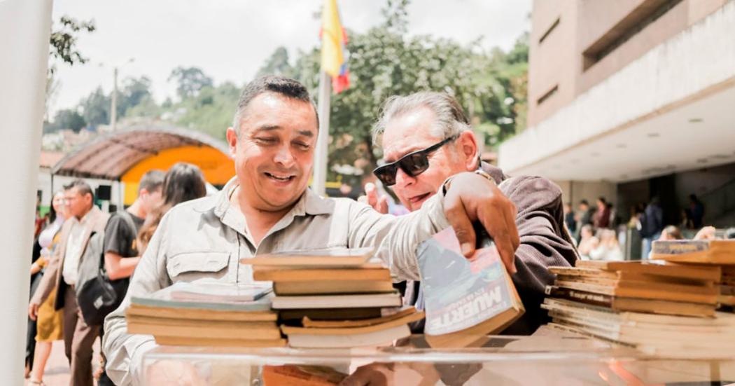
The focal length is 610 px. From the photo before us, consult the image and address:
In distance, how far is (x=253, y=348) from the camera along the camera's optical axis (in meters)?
1.27

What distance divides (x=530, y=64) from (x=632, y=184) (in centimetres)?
627

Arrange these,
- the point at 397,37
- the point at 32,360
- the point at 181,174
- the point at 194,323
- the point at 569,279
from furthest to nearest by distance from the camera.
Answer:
1. the point at 397,37
2. the point at 32,360
3. the point at 181,174
4. the point at 569,279
5. the point at 194,323

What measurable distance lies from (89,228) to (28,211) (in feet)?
10.6

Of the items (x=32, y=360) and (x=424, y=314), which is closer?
(x=424, y=314)

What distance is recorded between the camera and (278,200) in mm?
1928

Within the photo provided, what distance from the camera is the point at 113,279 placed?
4.21 meters

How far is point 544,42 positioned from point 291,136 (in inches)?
749

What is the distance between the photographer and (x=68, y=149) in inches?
449

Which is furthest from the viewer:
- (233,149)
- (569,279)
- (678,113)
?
(678,113)

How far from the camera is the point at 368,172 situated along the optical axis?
27.2 m

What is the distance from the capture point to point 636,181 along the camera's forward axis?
76.8 ft

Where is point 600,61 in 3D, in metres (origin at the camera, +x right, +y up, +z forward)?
(6.30, 3.56, 16.39)

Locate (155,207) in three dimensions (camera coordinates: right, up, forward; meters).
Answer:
(-1.42, -0.09, 4.05)

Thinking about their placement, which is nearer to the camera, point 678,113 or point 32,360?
point 32,360

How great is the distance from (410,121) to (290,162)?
0.72 m

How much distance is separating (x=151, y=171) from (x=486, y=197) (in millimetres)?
3812

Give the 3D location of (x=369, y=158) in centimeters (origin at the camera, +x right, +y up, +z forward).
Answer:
(8, 159, 2798)

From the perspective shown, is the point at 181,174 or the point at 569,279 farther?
the point at 181,174

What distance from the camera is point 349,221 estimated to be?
79.4 inches

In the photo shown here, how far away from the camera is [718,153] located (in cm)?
1464

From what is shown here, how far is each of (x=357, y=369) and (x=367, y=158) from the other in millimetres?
26732

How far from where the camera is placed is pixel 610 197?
25.1 m
